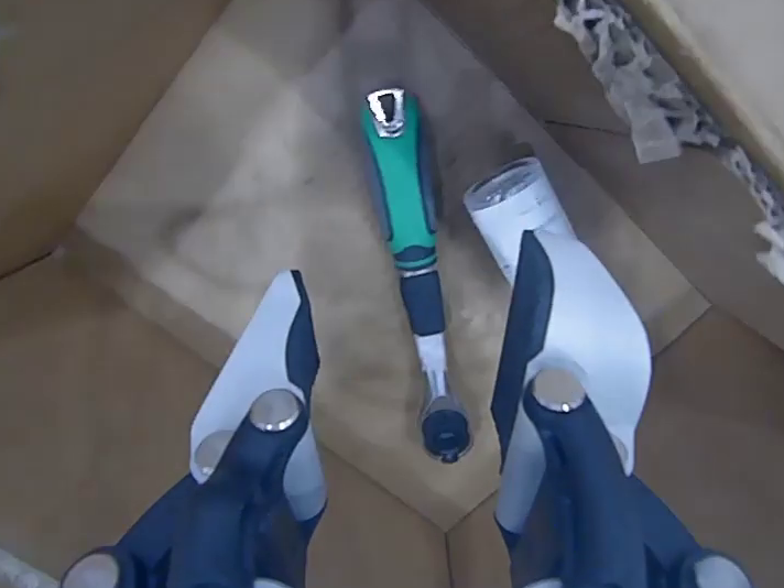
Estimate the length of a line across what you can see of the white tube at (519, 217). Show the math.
Physical span ≈ 3.7 cm
Opposite edges: (482, 239), (556, 196)
Span in the image = √((556 − 482)² + (239 − 196)²) = 86 px
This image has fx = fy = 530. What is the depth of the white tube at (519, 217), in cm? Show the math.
Depth = focal length × physical span / span in the image = 530 × 3.7 / 86 = 22.8 cm
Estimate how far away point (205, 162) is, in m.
0.261
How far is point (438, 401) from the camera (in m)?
0.284
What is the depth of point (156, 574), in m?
0.068
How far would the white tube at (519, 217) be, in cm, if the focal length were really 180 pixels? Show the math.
Depth = focal length × physical span / span in the image = 180 × 3.7 / 86 = 7.7 cm
